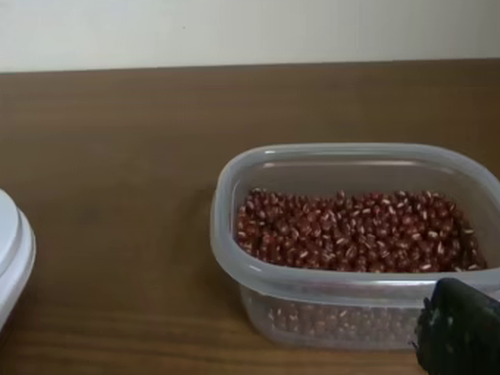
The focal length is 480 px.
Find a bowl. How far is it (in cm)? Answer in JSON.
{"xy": [313, 308], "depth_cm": 23.9}
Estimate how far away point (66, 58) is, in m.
0.64
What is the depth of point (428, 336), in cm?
9.4
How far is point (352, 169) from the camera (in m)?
0.31
